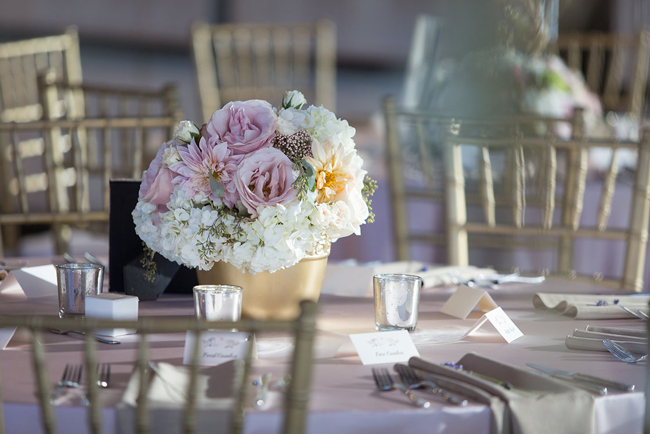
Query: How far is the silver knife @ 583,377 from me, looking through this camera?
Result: It's 52.4 in away.
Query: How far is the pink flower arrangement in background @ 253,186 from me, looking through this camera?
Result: It's 57.8 in away.
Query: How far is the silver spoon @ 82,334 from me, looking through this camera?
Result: It's 58.6 in away.
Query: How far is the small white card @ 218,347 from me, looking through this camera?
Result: It's 52.8 in away.
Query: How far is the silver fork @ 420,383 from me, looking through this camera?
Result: It's 50.8 in away.
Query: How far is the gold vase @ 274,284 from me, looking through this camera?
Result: It's 60.4 in away.
